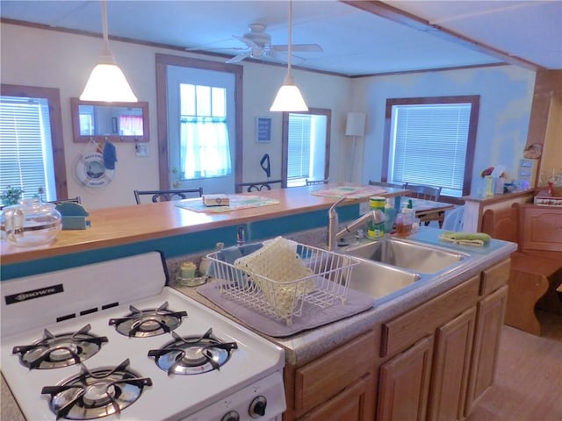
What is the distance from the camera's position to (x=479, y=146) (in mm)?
4727

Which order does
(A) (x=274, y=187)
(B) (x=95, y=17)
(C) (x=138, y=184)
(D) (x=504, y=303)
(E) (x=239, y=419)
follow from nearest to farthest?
1. (E) (x=239, y=419)
2. (D) (x=504, y=303)
3. (B) (x=95, y=17)
4. (C) (x=138, y=184)
5. (A) (x=274, y=187)

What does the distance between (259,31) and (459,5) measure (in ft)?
5.18

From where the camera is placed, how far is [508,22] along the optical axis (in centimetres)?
232

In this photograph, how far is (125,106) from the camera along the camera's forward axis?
3.79 metres

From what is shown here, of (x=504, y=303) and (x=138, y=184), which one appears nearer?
(x=504, y=303)

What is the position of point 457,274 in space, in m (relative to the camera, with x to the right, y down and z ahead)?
(0.73, 0.27, 1.69)

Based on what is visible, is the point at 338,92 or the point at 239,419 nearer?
the point at 239,419

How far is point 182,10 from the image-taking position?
2.80 m

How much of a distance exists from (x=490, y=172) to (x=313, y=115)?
8.31 feet

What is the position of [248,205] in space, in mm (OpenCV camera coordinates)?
(-149, -22, 1835)

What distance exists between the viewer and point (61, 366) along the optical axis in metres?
1.01

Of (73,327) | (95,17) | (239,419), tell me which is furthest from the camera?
(95,17)

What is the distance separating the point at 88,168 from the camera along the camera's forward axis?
3.59 m

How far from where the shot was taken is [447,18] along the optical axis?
2309 millimetres

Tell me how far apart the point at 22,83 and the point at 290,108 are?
7.81 feet

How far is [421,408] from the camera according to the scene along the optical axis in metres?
1.71

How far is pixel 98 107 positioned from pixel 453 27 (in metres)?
2.92

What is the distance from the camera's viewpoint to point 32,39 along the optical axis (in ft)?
10.5

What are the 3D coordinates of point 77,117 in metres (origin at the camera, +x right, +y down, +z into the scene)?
(-1.75, -0.80, 3.50)

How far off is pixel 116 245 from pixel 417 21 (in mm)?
2024

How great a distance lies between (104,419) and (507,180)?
4621 millimetres

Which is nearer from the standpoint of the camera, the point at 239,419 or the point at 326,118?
the point at 239,419
